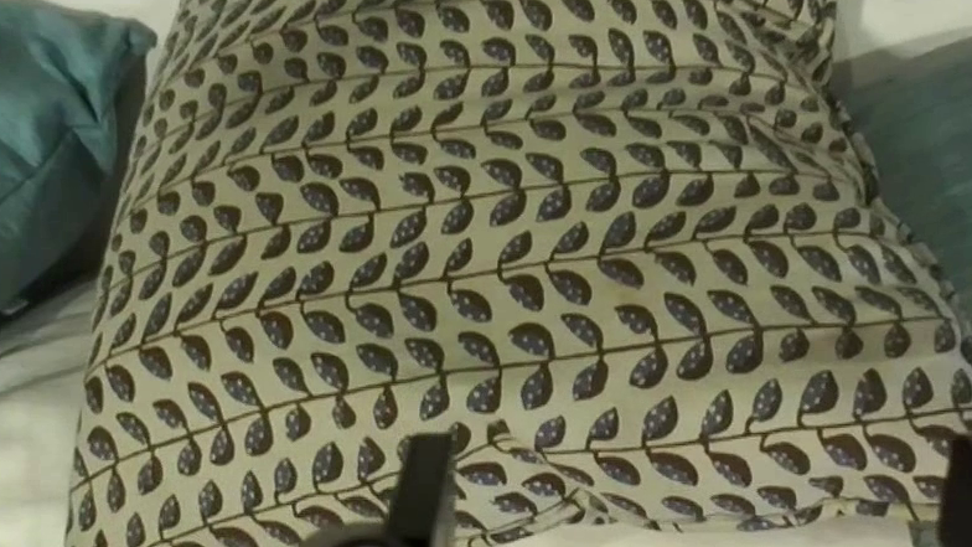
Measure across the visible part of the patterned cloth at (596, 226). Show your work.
Real size ≈ 36.7 cm
Opposite edges: (102, 299), (874, 186)
Size in the image = sqrt((874 - 102)^2 + (299 - 186)^2) = 780 px
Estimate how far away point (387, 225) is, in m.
0.393
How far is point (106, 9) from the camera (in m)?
0.638
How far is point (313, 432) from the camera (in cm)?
38.0
